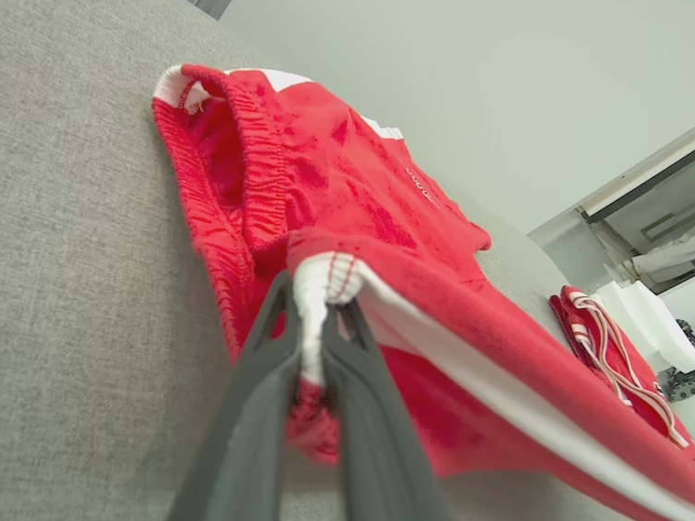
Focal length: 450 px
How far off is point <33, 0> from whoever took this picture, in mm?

Around 185 mm.

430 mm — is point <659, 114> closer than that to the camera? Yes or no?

No.

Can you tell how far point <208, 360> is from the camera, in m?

Roughly 0.151 m.

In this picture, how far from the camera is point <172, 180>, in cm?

About 18.3 cm from the camera.

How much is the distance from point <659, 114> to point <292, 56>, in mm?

Around 800 mm.

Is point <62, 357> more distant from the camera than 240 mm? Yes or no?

No.

